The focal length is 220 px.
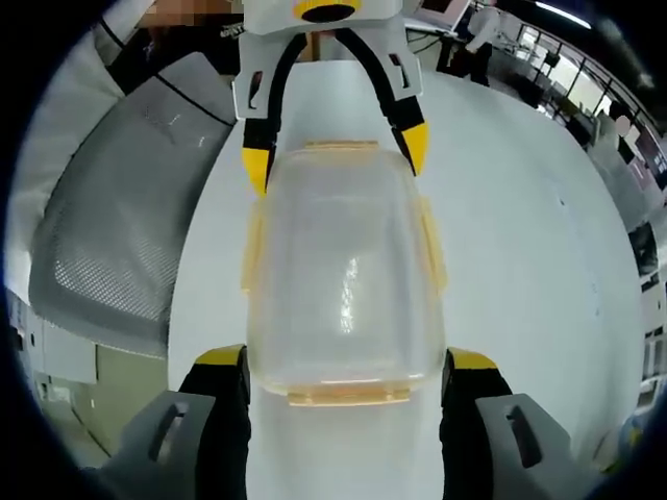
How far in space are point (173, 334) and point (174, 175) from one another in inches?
8.59

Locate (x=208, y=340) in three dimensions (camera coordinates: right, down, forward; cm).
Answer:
(-12.4, 8.0, 16.7)

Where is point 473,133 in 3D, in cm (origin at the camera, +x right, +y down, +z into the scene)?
(23.2, -21.3, 29.7)

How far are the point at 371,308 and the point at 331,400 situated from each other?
0.178 ft

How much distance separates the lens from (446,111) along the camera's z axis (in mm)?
324

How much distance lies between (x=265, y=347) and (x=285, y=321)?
0.74 inches

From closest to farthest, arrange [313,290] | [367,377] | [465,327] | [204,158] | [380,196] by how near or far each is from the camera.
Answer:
[367,377] → [313,290] → [380,196] → [465,327] → [204,158]

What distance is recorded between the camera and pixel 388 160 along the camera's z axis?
0.161m

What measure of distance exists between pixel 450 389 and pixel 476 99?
0.619m

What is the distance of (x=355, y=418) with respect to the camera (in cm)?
14.3

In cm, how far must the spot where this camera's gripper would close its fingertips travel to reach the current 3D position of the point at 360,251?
5.7

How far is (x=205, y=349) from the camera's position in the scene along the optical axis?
16.3 centimetres

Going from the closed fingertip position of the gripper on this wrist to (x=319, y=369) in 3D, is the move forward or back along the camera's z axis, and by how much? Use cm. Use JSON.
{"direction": "back", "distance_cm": 2.6}

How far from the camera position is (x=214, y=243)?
8.17 inches

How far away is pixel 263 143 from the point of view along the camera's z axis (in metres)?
0.132

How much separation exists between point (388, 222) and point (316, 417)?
6.37 inches

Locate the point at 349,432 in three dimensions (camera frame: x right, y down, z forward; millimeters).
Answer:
(6, 147, 137)

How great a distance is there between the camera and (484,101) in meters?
0.380

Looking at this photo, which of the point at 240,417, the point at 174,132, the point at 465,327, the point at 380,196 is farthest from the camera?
the point at 174,132

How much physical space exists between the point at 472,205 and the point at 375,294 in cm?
19.3

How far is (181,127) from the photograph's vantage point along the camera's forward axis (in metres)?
0.228

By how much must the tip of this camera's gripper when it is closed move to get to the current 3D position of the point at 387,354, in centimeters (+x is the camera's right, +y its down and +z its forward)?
(1.2, -0.3, -2.3)

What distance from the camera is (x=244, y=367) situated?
8.7cm

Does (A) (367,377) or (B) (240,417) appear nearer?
(B) (240,417)

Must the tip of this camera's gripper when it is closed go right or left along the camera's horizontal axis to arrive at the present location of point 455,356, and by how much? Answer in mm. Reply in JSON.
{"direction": "right", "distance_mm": 43}

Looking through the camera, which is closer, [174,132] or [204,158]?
[174,132]

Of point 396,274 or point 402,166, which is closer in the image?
point 396,274
